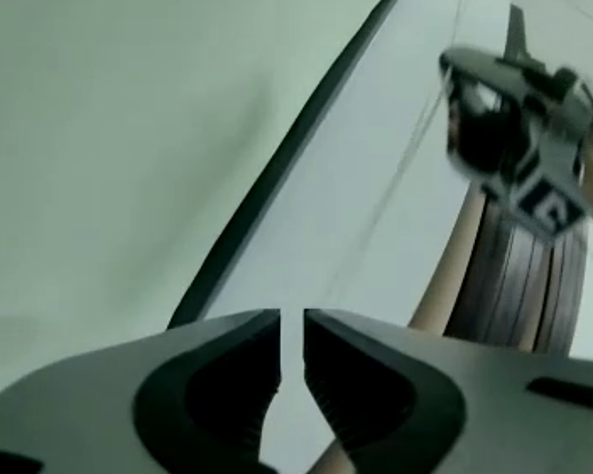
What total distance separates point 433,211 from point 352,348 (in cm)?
32.0

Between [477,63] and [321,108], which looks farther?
[321,108]

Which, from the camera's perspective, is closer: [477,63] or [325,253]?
[477,63]

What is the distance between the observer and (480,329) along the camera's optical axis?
420mm

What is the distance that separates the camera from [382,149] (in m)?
0.348

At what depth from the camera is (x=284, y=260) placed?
0.347 meters

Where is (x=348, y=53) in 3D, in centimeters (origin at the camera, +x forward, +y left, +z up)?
(34.4, -9.0, 29.9)

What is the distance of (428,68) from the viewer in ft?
1.143

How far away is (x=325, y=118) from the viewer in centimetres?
35.3

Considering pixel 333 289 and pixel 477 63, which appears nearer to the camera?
pixel 477 63

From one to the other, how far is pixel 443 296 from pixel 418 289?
9.5 centimetres

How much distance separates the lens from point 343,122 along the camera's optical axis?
0.353 meters

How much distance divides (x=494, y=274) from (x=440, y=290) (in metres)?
0.146

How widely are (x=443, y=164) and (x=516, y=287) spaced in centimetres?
37.0

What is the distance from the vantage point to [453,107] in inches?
8.11

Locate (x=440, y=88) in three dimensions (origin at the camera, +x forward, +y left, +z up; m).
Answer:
(0.345, -0.245, 0.238)

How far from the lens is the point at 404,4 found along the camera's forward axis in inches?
14.12

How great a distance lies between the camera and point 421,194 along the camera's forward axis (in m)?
0.341

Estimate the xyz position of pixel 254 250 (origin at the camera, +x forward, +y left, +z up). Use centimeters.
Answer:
(34.9, 5.7, -1.9)

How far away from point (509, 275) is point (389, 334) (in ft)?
1.884

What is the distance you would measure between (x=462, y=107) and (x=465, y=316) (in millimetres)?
355
